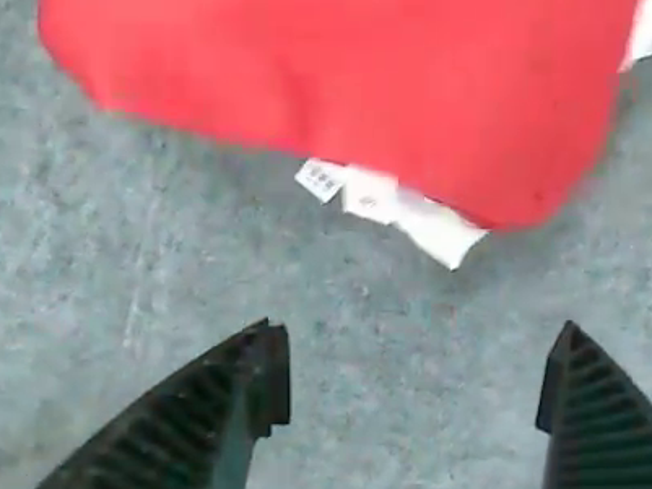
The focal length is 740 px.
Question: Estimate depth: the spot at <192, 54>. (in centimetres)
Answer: Approx. 19.1 cm

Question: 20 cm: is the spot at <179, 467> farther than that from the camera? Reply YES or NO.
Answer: NO

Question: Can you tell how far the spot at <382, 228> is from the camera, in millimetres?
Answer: Approx. 287 mm

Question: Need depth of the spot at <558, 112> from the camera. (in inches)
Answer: Approx. 8.5 in

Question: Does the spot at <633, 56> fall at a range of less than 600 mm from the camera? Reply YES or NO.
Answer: YES

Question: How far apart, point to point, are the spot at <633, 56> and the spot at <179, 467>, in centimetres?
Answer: Approx. 20.2 cm

